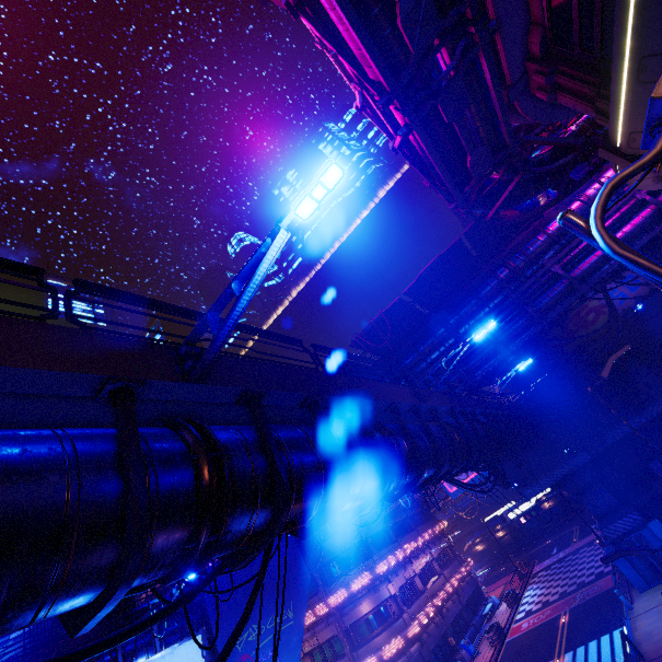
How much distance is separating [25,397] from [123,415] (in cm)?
94

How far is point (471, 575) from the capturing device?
135 feet

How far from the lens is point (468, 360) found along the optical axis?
21.1 m

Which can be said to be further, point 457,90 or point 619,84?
point 457,90

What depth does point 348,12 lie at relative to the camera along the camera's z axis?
6207mm

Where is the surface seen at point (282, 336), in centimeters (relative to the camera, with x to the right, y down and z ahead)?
(-110, 12, 805)

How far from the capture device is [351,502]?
6.85m

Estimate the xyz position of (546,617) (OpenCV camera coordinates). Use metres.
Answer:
(17.65, 23.42, 29.10)

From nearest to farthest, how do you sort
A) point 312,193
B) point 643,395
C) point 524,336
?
point 312,193
point 524,336
point 643,395

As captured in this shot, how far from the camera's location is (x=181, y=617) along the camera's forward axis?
16932 millimetres

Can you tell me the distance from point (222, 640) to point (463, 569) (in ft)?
107

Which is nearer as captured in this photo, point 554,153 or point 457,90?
point 457,90

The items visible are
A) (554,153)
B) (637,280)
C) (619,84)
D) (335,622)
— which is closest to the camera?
(619,84)

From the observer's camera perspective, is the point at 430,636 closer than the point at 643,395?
No

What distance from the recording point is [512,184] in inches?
496

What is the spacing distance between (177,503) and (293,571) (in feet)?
73.4

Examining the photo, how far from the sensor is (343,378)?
816 cm

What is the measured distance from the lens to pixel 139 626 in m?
4.16

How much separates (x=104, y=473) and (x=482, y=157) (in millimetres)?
12044

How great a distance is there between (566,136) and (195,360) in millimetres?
16149

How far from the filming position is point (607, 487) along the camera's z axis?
91.4 ft

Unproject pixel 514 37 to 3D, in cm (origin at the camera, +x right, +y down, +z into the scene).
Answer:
(456, -727, 852)

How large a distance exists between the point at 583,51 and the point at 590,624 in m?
32.7
